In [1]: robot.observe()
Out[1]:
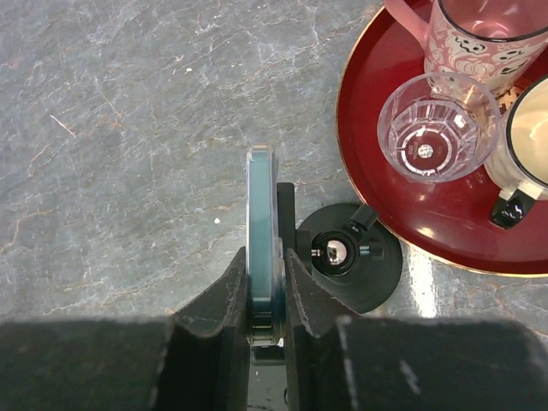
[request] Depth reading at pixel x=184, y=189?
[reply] approximately 42.7 cm
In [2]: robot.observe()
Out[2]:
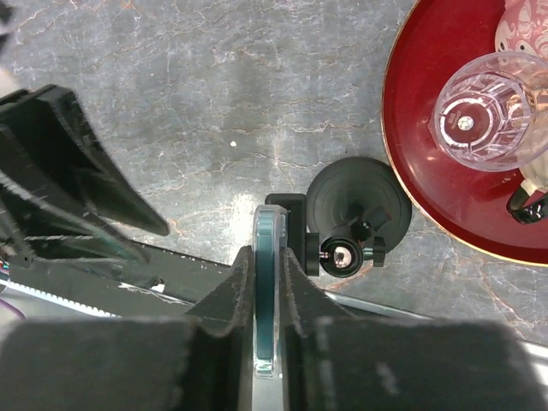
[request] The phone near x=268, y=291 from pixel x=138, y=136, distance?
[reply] approximately 37.4 cm
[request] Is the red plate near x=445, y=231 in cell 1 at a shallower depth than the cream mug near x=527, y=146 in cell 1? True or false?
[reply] false
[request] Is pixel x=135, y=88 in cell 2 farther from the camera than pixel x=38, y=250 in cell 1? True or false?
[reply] false
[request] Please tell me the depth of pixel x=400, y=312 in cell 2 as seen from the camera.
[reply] approximately 37.1 cm
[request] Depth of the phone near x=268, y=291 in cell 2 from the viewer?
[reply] approximately 11.9 cm
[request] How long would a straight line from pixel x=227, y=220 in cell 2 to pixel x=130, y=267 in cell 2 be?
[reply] approximately 16.4 cm
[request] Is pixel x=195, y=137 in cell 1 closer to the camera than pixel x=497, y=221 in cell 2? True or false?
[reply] false
